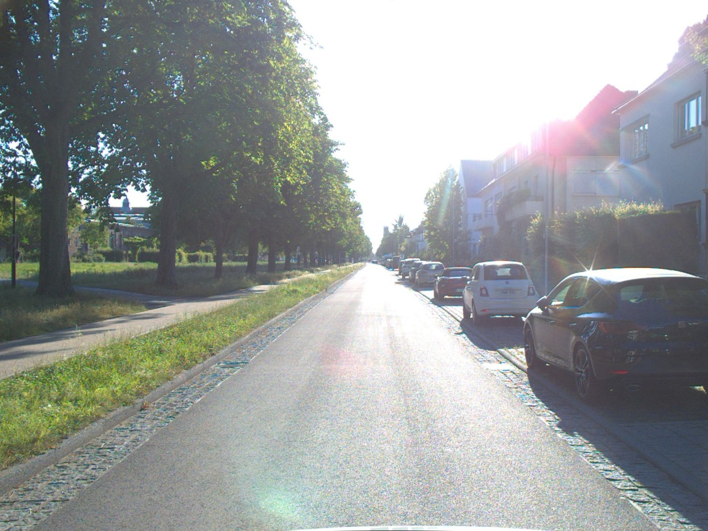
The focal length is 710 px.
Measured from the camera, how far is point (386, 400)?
8070 millimetres

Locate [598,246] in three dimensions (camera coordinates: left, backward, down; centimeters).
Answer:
(-767, -2210, -56)

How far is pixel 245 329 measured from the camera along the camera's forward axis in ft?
50.8

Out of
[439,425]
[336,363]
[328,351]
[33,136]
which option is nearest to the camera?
[439,425]

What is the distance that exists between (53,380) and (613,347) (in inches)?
237

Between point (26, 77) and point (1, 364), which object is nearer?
point (1, 364)

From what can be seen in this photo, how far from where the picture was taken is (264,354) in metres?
12.4

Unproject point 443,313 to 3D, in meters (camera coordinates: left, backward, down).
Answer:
(-2.61, -20.80, 1.35)

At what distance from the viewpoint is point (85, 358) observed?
33.3ft

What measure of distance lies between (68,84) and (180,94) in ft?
21.2

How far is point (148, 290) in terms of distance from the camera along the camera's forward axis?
2736 centimetres

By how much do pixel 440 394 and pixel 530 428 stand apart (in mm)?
1773

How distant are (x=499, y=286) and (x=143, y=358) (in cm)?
961

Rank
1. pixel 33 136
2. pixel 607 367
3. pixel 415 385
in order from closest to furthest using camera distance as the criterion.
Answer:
pixel 607 367, pixel 415 385, pixel 33 136

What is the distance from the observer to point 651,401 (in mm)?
7629

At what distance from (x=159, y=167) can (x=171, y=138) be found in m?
2.06

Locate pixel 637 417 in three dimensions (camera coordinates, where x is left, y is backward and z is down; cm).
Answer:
(-285, -707, 146)

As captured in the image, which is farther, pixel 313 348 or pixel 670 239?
pixel 670 239

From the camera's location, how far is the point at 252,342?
14350 millimetres

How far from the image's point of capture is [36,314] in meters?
15.3

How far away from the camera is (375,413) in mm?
7520

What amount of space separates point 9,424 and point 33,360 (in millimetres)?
4402

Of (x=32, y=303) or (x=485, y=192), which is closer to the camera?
(x=32, y=303)
